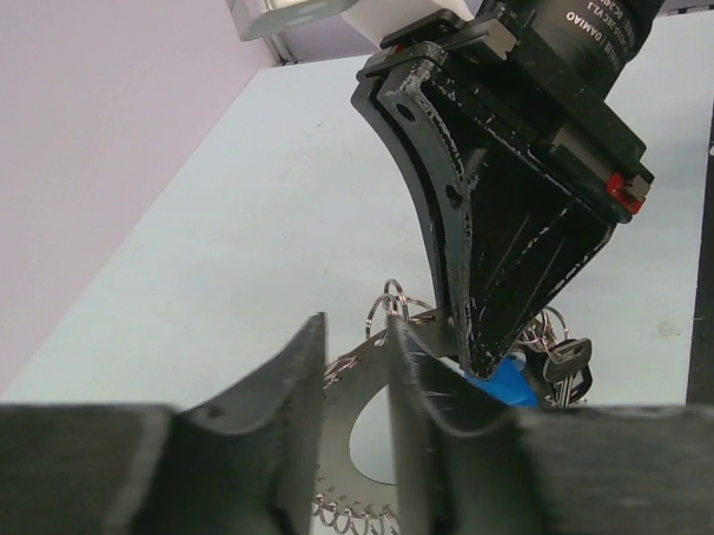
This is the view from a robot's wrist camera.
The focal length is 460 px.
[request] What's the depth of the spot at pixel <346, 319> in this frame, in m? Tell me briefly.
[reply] The z-distance from the camera to the spot at pixel <346, 319> is 0.442 meters.
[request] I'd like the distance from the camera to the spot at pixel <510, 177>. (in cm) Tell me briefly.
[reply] The spot at pixel <510, 177> lies at roughly 16.2 centimeters from the camera.
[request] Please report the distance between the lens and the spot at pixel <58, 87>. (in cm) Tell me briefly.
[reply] The spot at pixel <58, 87> appears at a camera distance of 58.2 centimeters.
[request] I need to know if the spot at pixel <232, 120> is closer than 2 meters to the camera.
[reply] yes
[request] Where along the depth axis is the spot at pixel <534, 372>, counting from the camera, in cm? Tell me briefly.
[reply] Measured from the camera, the spot at pixel <534, 372> is 20.7 centimeters away.
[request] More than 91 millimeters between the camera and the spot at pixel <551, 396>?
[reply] yes
